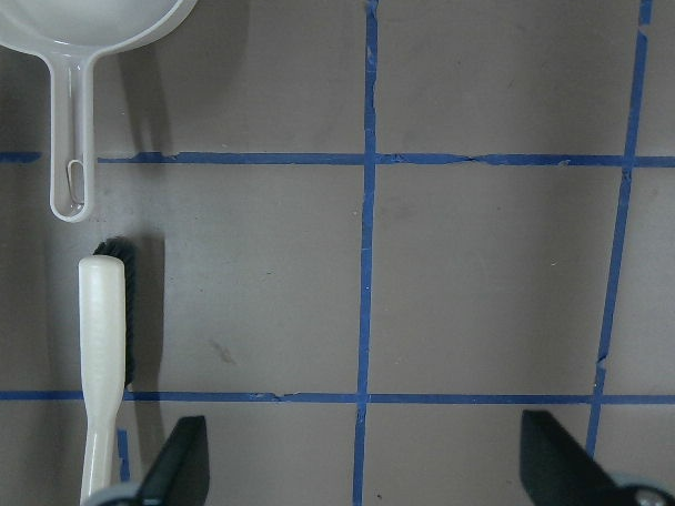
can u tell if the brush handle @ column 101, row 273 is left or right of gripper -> left
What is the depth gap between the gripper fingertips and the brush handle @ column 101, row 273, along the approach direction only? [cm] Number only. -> 27.7
